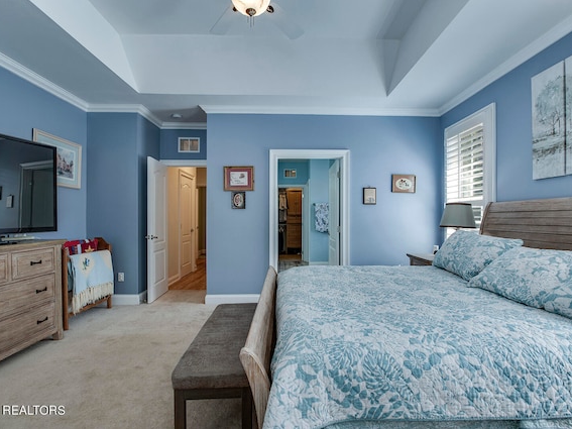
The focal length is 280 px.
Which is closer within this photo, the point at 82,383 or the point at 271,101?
the point at 82,383

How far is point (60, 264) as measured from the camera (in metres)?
2.75

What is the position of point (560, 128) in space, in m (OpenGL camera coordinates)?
(2.06, 0.64, -2.02)

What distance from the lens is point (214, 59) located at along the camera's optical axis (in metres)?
3.19

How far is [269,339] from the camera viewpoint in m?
1.41

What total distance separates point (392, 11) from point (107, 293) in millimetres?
4409

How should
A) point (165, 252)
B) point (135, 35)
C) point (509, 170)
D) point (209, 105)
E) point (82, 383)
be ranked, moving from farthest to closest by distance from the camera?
1. point (165, 252)
2. point (209, 105)
3. point (135, 35)
4. point (509, 170)
5. point (82, 383)

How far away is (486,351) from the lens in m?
0.98

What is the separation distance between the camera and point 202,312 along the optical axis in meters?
3.45

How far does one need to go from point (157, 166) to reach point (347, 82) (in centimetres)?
282

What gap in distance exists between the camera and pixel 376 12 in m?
2.63

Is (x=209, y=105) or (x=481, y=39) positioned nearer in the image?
(x=481, y=39)

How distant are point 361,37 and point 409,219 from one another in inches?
90.9

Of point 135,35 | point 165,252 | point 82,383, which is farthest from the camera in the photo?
point 165,252

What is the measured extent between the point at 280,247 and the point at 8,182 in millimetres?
6961

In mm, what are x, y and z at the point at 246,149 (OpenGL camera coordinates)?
(-522, 869, -3767)

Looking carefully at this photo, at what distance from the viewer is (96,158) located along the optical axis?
3805mm

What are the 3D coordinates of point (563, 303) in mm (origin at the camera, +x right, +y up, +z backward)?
(1274, -407, -1232)

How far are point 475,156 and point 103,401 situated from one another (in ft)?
13.0

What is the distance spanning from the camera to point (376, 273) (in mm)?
2240

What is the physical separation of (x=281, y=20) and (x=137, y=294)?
3627mm

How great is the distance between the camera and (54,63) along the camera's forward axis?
109 inches

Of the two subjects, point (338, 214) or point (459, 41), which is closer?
point (459, 41)
